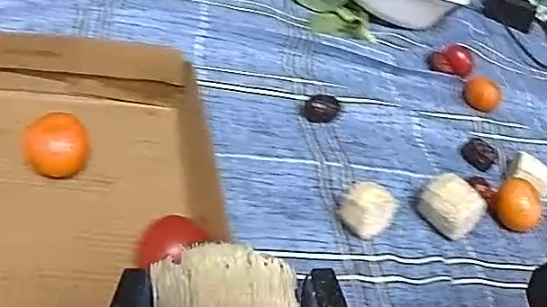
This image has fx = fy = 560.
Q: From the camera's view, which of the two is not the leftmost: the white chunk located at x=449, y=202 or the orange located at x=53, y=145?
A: the white chunk
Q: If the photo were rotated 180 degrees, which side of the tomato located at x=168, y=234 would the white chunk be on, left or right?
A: left
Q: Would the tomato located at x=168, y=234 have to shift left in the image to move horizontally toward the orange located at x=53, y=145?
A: yes
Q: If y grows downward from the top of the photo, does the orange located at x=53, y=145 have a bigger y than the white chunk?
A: no
